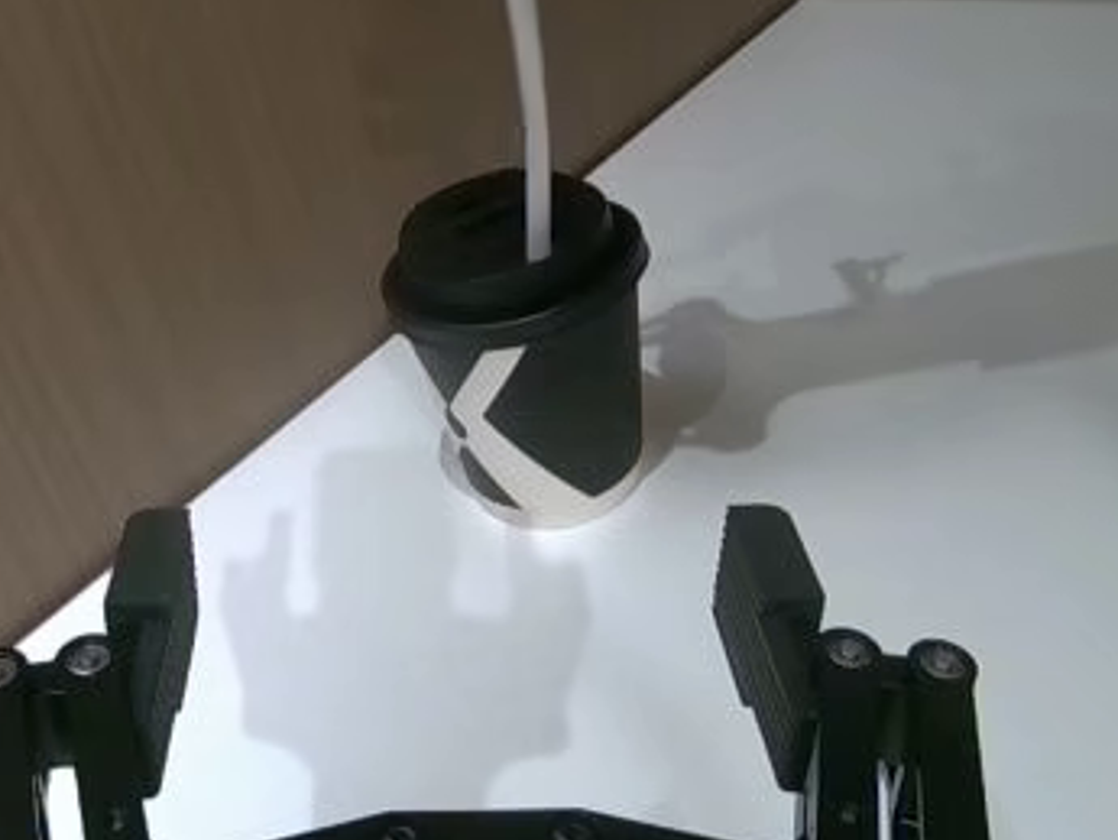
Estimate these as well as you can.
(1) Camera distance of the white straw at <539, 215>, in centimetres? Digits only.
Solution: 41.0
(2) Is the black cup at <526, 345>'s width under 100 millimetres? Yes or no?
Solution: yes
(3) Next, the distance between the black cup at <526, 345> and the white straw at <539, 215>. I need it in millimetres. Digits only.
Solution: 42
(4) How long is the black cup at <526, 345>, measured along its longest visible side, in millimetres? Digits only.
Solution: 123
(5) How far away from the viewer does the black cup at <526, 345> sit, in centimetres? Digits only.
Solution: 40.4
